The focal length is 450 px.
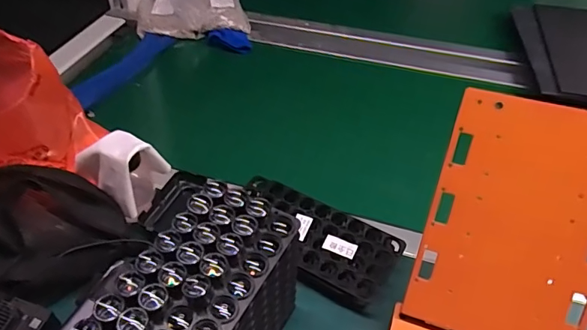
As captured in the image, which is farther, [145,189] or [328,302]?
[145,189]

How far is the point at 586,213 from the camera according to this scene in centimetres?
42.0

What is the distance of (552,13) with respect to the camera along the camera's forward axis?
0.98 meters

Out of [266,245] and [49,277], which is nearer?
[266,245]

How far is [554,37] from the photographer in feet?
3.02

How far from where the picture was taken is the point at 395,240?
0.56m

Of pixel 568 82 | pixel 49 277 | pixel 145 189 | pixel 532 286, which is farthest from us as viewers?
pixel 568 82

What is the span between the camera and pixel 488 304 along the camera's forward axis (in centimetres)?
45.0

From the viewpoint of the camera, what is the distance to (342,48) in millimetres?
937

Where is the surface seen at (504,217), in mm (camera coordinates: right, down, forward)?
(199, 51, 440)

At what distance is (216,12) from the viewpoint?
3.025ft

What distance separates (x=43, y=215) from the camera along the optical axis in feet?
1.70

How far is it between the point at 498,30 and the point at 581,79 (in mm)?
351

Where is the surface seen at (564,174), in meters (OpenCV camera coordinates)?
(0.243, 0.009, 0.424)

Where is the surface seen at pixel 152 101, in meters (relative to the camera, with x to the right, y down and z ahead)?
(-0.336, -0.149, 1.066)

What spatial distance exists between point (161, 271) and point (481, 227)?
30.1 cm

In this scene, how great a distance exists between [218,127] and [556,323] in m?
0.73

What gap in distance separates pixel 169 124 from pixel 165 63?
17.0 centimetres

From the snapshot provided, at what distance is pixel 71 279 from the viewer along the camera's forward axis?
20.38 inches

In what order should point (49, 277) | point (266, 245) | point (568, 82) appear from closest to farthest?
1. point (266, 245)
2. point (49, 277)
3. point (568, 82)

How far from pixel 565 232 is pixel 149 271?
37.3cm

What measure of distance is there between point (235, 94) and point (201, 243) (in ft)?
1.98

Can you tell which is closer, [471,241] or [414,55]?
[471,241]
